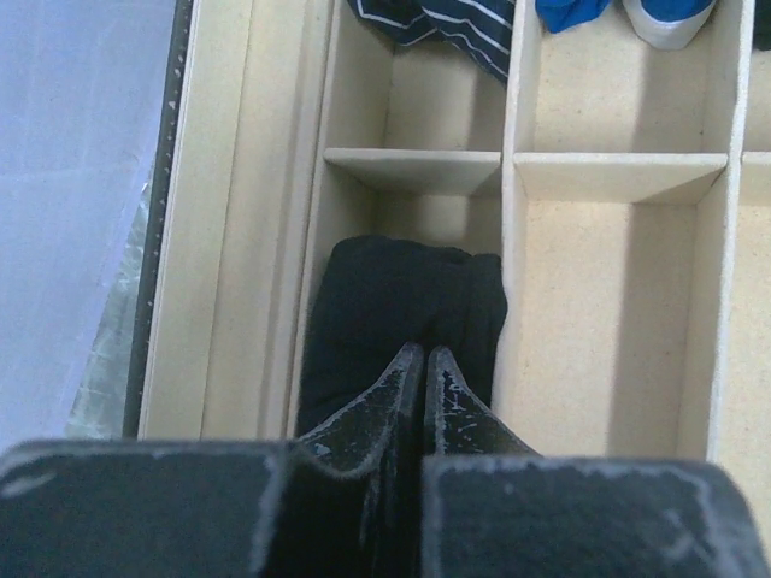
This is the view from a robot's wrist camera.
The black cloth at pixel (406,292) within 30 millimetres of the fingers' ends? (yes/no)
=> yes
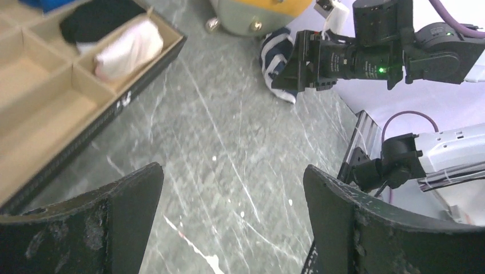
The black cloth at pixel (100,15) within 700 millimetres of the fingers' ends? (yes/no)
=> yes
